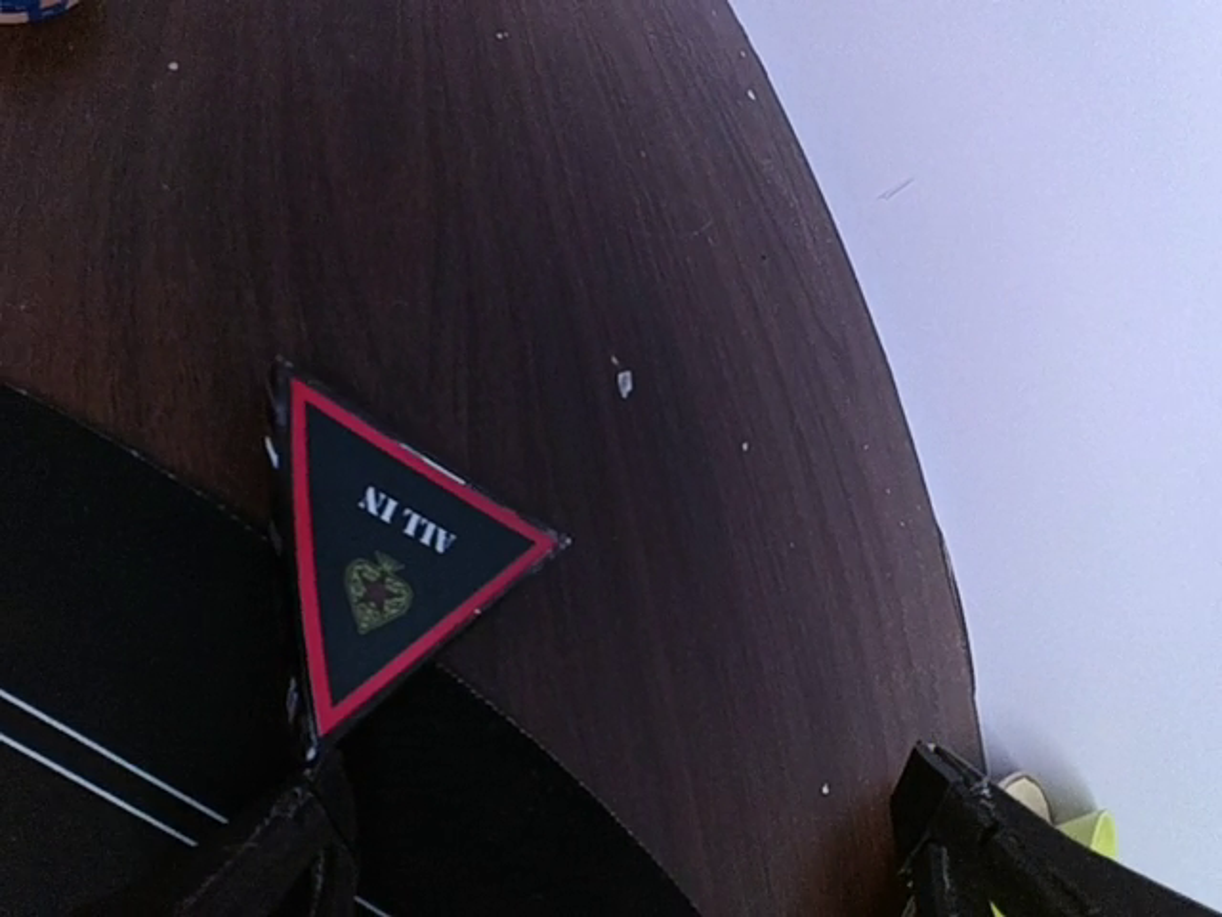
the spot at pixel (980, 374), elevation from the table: 3.9 cm
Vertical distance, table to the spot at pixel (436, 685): 0.0 cm
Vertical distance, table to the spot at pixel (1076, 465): 7.0 cm
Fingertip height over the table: 3.6 cm
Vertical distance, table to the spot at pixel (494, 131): 0.0 cm
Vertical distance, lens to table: 11.8 cm
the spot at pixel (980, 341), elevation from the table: 4.5 cm
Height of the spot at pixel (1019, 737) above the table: 1.6 cm
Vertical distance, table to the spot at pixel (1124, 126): 15.3 cm
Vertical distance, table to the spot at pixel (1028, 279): 7.8 cm
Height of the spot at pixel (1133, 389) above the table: 10.7 cm
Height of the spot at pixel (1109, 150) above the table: 14.1 cm
